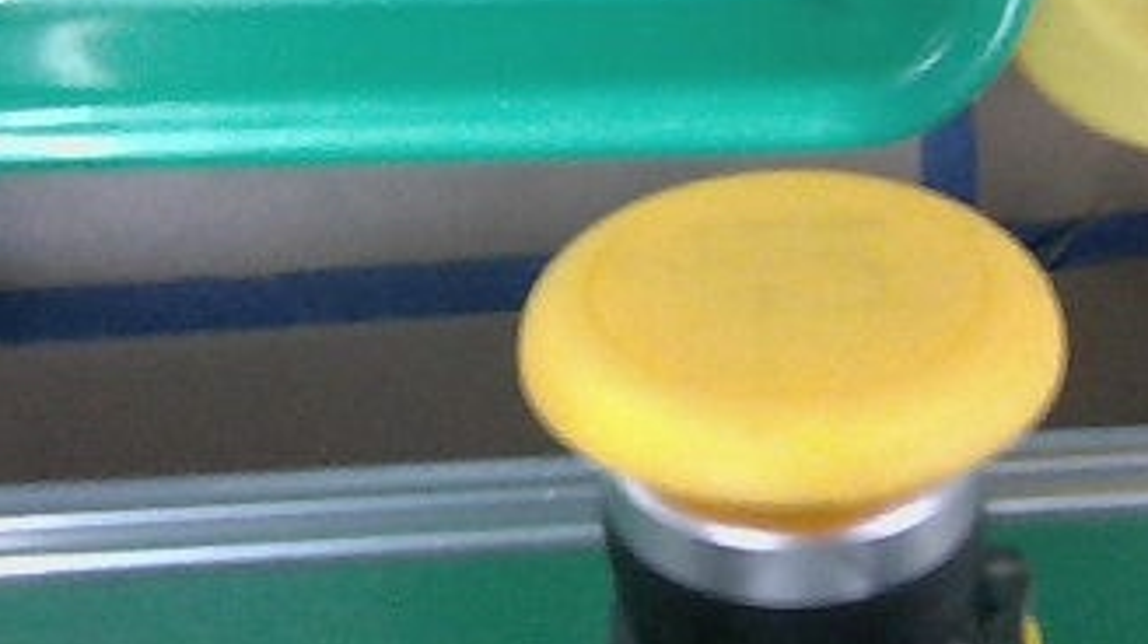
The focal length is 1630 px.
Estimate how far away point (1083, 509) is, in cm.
22.0
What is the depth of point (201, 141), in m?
0.24
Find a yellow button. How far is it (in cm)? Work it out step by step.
Location: (789, 351)
Edges: (523, 350), (1062, 350)
Size in the image = 1062 − 523 = 539 px
Actual size ≈ 4.1 cm
Distance from the camera = focal length × actual size / size in the image = 1630 × 4.1 / 539 = 12.4 cm
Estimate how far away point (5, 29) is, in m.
0.26
